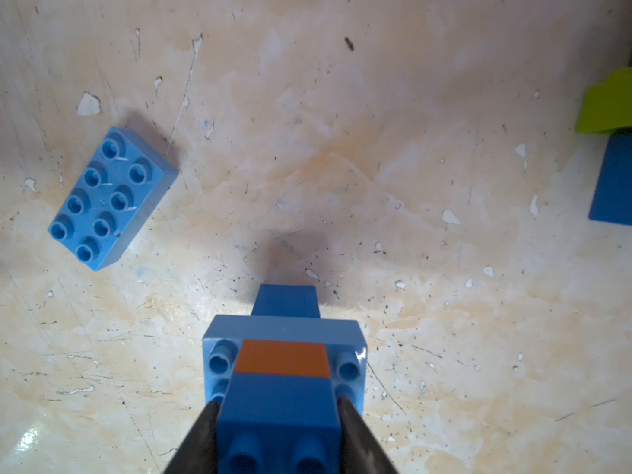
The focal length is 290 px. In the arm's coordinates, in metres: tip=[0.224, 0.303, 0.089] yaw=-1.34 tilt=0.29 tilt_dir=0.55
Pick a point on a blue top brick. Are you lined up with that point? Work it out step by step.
Blue top brick: pixel (277, 431)
Spot straight below the gripper: (278, 415)
Error right in the picture ≈ 0.002 m
Error up in the picture ≈ 0.011 m (measured parallel to the ground, though from here the point appears below the landing spot)
Picture right, in the arm's axes = (cos(yaw), sin(yaw)) = (cos(-1.34), sin(-1.34)) = (0.229, -0.973)
Picture up, in the arm's axes = (-sin(yaw), cos(yaw)) = (0.973, 0.229)
Move = error right × picture right + error up × picture up = 0.002 × (0.229, -0.973) + 0.011 × (0.973, 0.229) = (0.011, 0.001) m
Goal = tip + move = (0.224, 0.303) + (0.011, 0.001) = (0.235, 0.304) m
Distance to move = √(0.011² + 0.001²) = 0.011 m
Lined up (within 0.02 m)? 0.011 < 0.02, so yes
